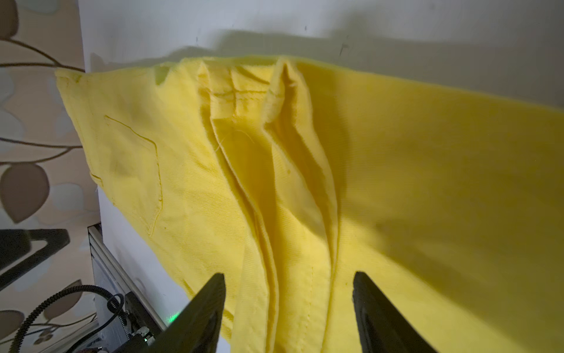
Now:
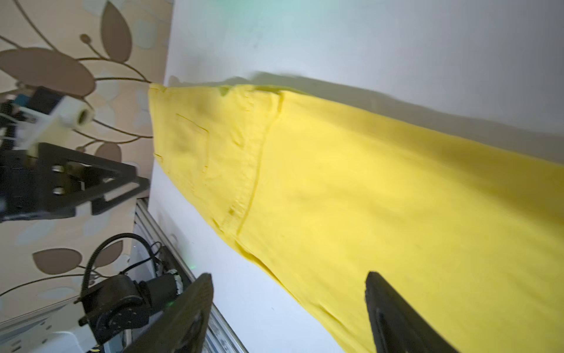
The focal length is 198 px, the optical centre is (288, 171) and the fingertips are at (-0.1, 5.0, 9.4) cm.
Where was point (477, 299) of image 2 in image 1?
out of view
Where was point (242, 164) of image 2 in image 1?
[216, 201]
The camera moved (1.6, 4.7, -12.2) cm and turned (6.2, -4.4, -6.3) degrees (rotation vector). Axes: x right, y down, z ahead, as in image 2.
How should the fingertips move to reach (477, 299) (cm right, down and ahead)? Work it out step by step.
In image 1: out of view, so can't triangulate
Depth ≈ 14.1 cm
Right of the camera ≈ 13.5 cm
Down from the camera ≈ 8.5 cm
From the fingertips = (right, down, depth) - fingertips = (13.5, 8.5, 14.1) - (-0.1, 5.0, 9.4) = (13.6, 3.5, 4.7) cm
Is that point where the fingertips would close? no
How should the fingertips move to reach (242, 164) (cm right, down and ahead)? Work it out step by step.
In image 1: (216, 201)
Lens distortion: small
With the camera's turn undone = (216, 201) rotated by (-6.2, 4.4, 6.3) degrees = (228, 215)
Shift in y = 215 - 164 = 51 px
Pixels from centre = 215 - 171 = 44 px
Depth = (focal length × move down - pixels from centre × move ahead) / shift = (198 × 4.7 - 44 × (-12.2)) / 51 = (930.6 - (-536.8)) / 51 = 1467.4 / 51 = 28.8 cm
Right of the camera = (x - centre x) × depth / focal length = (242 - 288) × 28.8 / 198 = -6.7 cm
Down from the camera = (y - centre y) × depth / focal length = (164 - 171) × 28.8 / 198 = -1.0 cm
From the fingertips = (right, down, depth) - fingertips = (-6.7, -1.0, 28.8) - (-0.1, 5.0, 9.4) = (-6.6, -6.0, 19.4) cm
Is that point where the fingertips would close? no
